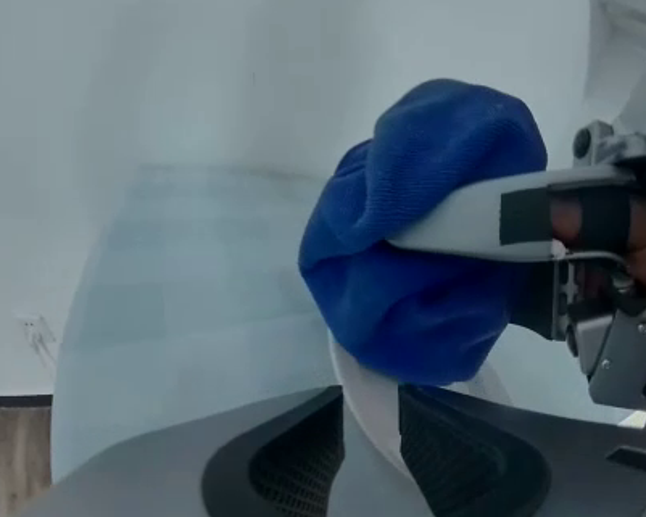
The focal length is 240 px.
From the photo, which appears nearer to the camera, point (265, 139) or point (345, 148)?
point (265, 139)

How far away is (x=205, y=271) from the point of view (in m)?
0.21

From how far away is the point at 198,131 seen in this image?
37.9 centimetres

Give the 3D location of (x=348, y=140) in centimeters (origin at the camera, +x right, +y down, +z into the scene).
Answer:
(4.7, -24.7, 48.2)

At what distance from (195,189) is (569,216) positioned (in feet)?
1.31

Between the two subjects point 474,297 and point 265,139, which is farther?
point 265,139

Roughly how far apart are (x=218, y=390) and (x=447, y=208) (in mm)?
161

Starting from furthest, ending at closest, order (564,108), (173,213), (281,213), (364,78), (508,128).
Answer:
(564,108) → (364,78) → (281,213) → (173,213) → (508,128)

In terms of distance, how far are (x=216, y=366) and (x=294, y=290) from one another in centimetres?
9.5

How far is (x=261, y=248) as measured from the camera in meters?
0.26

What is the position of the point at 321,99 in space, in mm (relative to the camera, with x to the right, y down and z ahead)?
(-13, -297, 414)

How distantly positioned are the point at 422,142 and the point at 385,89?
0.45m

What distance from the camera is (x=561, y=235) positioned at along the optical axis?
7.9cm

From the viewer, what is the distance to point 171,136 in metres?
0.37

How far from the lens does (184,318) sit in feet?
0.55

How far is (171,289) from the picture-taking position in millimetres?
186

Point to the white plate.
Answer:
(358, 392)

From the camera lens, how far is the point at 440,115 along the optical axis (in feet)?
0.33
